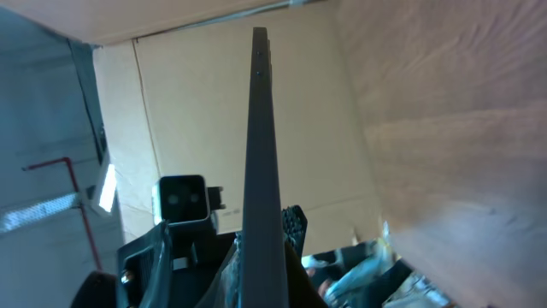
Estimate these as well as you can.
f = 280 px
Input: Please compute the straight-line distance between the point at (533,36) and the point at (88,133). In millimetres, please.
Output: Approximately 3654 millimetres.
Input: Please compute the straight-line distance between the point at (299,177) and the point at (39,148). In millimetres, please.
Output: Approximately 3268 millimetres.
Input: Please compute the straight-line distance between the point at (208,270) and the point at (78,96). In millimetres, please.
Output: Approximately 3640 millimetres.
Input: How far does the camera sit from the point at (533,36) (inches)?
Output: Approximately 12.5 inches.
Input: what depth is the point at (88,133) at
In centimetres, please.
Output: Approximately 310.4 centimetres.
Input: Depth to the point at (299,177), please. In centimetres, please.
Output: Approximately 90.8 centimetres.
